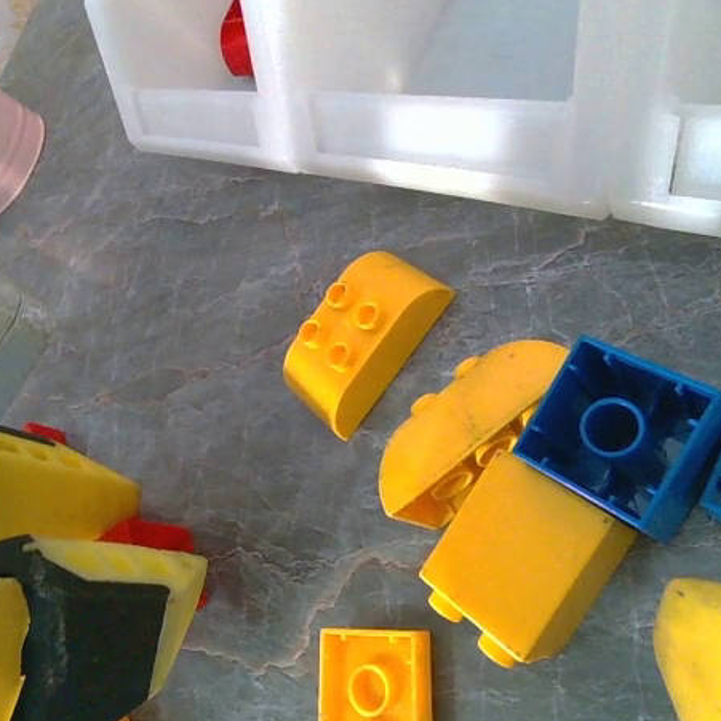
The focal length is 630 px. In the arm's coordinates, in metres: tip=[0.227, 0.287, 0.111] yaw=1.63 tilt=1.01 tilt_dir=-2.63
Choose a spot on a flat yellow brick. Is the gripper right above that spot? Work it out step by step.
Flat yellow brick: at (374, 693)
Spot straight below the gripper: (502, 622)
Gap right in the picture ≈ -0.048 m
Gap up in the picture ≈ -0.017 m
Picture right, in the arm's axes = (cos(yaw), sin(yaw)) = (cos(1.63), sin(1.63)) = (-0.059, 0.998)
Picture up, in the arm's axes = (-sin(yaw), cos(yaw)) = (-0.998, -0.059)
Move = gap right × picture right + gap up × picture up = -0.048 × (-0.059, 0.998) + (-0.017) × (-0.998, -0.059) = (0.020, -0.047) m
Target = tip + move = (0.227, 0.287) + (0.020, -0.047) = (0.247, 0.240) m
Length of the move = √(0.020² + (-0.047)²) = 0.051 m
Lined up (within 0.02 m)? 0.051 ≥ 0.02, so no
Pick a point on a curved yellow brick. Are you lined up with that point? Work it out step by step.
Curved yellow brick: at (366, 336)
Spot straight below the gripper: (502, 622)
Gap right in the picture ≈ -0.041 m
Gap up in the picture ≈ 0.089 m
Picture right, in the arm's axes = (cos(yaw), sin(yaw)) = (cos(1.63), sin(1.63)) = (-0.059, 0.998)
Picture up, in the arm's axes = (-sin(yaw), cos(yaw)) = (-0.998, -0.059)
Move = gap right × picture right + gap up × picture up = -0.041 × (-0.059, 0.998) + 0.089 × (-0.998, -0.059) = (-0.086, -0.046) m
Target = tip + move = (0.227, 0.287) + (-0.086, -0.046) = (0.141, 0.241) m
Length of the move = √((-0.086)² + (-0.046)²) = 0.098 m
Lined up (within 0.02 m)? 0.098 ≥ 0.02, so no
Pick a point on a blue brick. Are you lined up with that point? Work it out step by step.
Blue brick: at (619, 432)
Spot straight below the gripper: (502, 622)
Gap right in the picture ≈ 0.032 m
Gap up in the picture ≈ 0.038 m
Picture right, in the arm's axes = (cos(yaw), sin(yaw)) = (cos(1.63), sin(1.63)) = (-0.059, 0.998)
Picture up, in the arm's axes = (-sin(yaw), cos(yaw)) = (-0.998, -0.059)
Move = gap right × picture right + gap up × picture up = 0.032 × (-0.059, 0.998) + 0.038 × (-0.998, -0.059) = (-0.040, 0.030) m
Target = tip + move = (0.227, 0.287) + (-0.040, 0.030) = (0.187, 0.317) m
Length of the move = √((-0.040)² + 0.030²) = 0.050 m
Lined up (within 0.02 m)? 0.050 ≥ 0.02, so no
